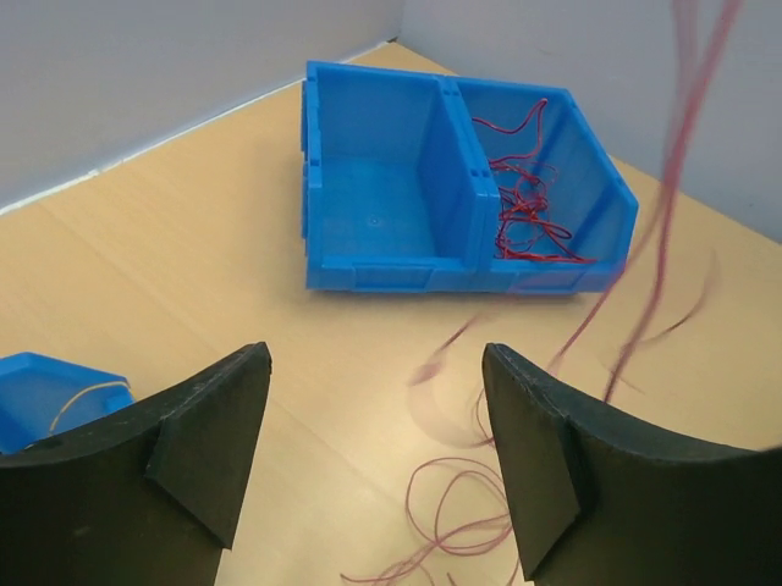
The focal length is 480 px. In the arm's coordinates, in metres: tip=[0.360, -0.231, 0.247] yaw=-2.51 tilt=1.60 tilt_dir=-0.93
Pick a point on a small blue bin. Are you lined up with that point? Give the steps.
Small blue bin: pixel (39, 383)
Spot straight below the gripper: (335, 543)
Error right in the picture ~ -0.174 m
Error up in the picture ~ 0.052 m
Picture right, in the arm's axes = (cos(yaw), sin(yaw)) = (cos(-2.51), sin(-2.51)) = (-0.807, -0.590)
Picture up, in the arm's axes = (-sin(yaw), cos(yaw)) = (0.590, -0.807)
Move = error right * picture right + error up * picture up = -0.174 * (-0.807, -0.590) + 0.052 * (0.590, -0.807) = (0.171, 0.061) m
Goal = tip + move = (0.360, -0.231) + (0.171, 0.061) = (0.531, -0.170) m
Distance to move = sqrt(0.171**2 + 0.061**2) = 0.182 m
Lined up (within 0.02 m)? 0.182 >= 0.02, so no
